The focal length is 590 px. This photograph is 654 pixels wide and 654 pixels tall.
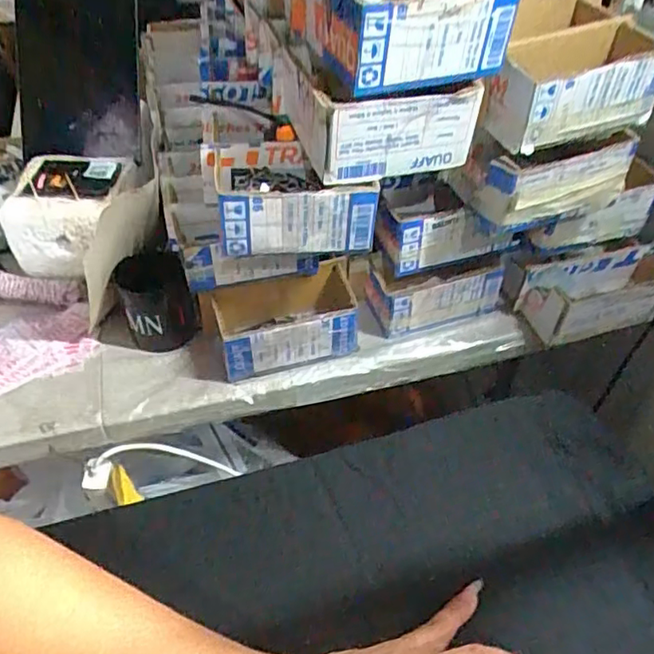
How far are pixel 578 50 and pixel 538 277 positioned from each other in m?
0.250

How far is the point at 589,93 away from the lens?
543mm

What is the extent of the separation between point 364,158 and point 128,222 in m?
0.310

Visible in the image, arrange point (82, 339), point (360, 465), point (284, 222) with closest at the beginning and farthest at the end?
1. point (360, 465)
2. point (284, 222)
3. point (82, 339)

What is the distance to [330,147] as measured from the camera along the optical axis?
20.91 inches

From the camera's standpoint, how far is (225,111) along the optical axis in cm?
64.7

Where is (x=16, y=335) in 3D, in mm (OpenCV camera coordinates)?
(-392, 11, 745)

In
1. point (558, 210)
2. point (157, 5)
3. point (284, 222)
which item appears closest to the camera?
point (284, 222)

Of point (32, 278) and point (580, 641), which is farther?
point (32, 278)

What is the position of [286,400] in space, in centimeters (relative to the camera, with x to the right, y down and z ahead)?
(-4.8, 8.8, 70.2)

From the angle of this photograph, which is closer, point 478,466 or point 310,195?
point 478,466

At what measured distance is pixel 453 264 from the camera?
0.711 metres

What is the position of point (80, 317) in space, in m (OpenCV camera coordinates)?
(-0.317, -0.012, 0.758)

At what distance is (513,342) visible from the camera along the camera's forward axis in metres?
0.741

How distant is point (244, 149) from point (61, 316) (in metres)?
0.349

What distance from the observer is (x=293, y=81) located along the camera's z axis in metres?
0.588

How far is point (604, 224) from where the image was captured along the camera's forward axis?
0.714 metres

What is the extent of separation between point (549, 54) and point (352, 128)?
0.223m

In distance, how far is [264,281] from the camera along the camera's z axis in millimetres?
709

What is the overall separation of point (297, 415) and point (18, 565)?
0.572 meters

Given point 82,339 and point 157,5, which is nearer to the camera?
point 82,339

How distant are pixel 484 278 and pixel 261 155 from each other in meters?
0.300

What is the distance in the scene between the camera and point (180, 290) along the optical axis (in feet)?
2.253
